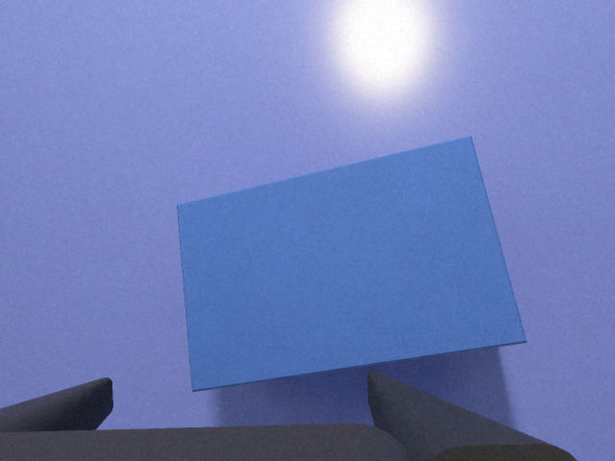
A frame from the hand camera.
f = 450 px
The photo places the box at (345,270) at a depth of 174 millimetres.
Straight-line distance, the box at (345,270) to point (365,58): 149 millimetres.
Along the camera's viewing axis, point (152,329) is 259 millimetres out.
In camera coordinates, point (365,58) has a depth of 265 millimetres.
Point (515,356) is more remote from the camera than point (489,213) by 46 millimetres.
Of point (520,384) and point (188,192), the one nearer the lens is point (520,384).
